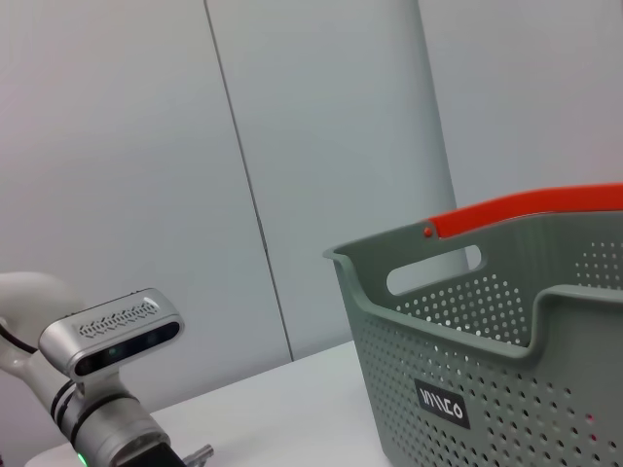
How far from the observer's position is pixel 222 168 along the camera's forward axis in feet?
2.638

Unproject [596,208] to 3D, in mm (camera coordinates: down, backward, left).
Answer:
(-25, -556, -260)

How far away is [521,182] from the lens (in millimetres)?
769

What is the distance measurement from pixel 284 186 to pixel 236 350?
0.244 metres

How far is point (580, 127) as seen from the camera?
66.2 cm

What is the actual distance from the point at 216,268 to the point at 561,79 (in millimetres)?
491

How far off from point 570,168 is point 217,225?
45.2cm

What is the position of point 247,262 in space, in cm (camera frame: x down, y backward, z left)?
(3.8, -83.0, 9.9)

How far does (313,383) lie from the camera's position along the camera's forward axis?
0.754 meters

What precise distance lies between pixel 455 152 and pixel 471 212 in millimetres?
292

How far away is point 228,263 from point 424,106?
381mm

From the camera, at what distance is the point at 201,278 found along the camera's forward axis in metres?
0.809

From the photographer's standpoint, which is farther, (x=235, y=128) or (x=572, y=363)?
(x=235, y=128)

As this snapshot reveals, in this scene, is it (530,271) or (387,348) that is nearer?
(387,348)

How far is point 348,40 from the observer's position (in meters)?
0.850

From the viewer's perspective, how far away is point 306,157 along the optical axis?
84.5cm

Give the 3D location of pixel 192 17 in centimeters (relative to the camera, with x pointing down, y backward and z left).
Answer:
(-28.3, -77.0, 16.3)

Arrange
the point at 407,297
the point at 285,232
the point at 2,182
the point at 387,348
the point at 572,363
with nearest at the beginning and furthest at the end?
the point at 572,363
the point at 387,348
the point at 407,297
the point at 2,182
the point at 285,232

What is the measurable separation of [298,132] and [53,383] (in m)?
0.480

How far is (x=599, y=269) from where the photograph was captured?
1.844 ft

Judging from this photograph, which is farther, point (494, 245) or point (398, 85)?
point (398, 85)

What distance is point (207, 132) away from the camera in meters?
0.792

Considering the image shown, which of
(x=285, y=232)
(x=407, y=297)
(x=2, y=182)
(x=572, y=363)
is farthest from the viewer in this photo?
(x=285, y=232)
